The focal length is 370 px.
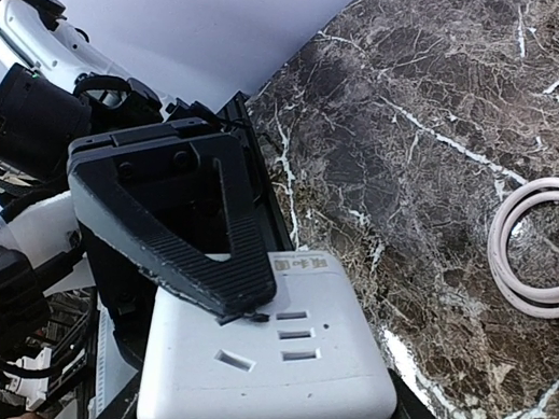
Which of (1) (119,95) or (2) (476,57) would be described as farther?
(2) (476,57)

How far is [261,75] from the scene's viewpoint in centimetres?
66.5

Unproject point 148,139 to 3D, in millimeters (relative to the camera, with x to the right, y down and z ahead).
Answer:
(-48, -26, 129)

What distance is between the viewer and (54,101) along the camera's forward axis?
0.173 metres

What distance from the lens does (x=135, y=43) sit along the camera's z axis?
580 millimetres

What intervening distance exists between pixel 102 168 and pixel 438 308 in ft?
0.835

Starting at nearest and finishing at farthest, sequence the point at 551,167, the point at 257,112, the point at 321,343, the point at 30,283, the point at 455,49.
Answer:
the point at 321,343
the point at 30,283
the point at 551,167
the point at 455,49
the point at 257,112

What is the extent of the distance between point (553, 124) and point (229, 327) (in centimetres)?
31.1

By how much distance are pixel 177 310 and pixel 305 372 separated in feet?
0.115

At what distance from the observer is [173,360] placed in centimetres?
7.3

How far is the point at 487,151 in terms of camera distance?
0.289 m

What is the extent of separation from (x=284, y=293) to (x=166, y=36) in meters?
0.622

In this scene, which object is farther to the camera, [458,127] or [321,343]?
[458,127]

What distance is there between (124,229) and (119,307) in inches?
3.04

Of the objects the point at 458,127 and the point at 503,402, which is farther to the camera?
the point at 458,127

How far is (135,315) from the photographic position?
16.1 cm

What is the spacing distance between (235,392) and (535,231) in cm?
26.0

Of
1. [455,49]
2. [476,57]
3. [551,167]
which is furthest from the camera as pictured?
[455,49]

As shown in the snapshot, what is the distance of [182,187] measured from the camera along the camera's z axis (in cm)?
12.7

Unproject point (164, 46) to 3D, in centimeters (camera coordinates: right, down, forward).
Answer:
(-20.5, -29.1, 59.6)

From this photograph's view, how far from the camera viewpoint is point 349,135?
0.426m

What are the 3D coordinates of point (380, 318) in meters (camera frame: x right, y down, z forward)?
(0.086, 0.092, 0.296)

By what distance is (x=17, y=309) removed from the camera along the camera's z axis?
0.115 m
